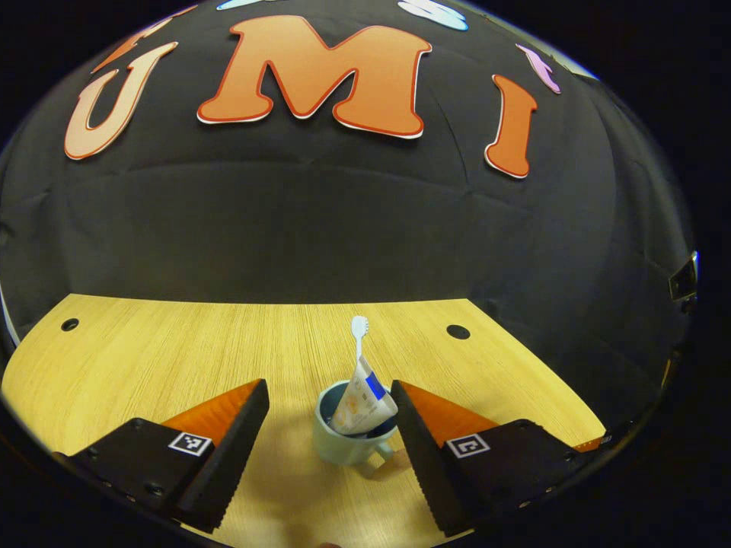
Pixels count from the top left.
Prompt: Which has more distance from the camera: the spot at column 207, row 267 or the wooden desktop at column 164, row 358? Answer in JSON.
Response: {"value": "spot at column 207, row 267"}

Prompt: What's nearer the camera in this picture, the spot at column 429, row 144 or the spot at column 434, row 434? Answer in JSON.
Response: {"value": "spot at column 434, row 434"}

Prompt: Looking at this photo, what's the depth of the spot at column 310, row 340 in centimeters? Answer in JSON.
Response: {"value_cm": 40.3}

Prompt: The spot at column 397, row 357 and the spot at column 516, row 319: which is further from the camera? Answer in JSON.
Response: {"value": "spot at column 516, row 319"}

Prompt: Say the depth of the spot at column 314, row 181. (in centimeters) Answer in JSON.
Response: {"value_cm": 37.1}

Prompt: What is the distance between the spot at column 429, row 144 and the wooden desktop at column 164, row 358, measured point to point in centimeters? Answer in JSON.
Response: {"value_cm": 62.3}

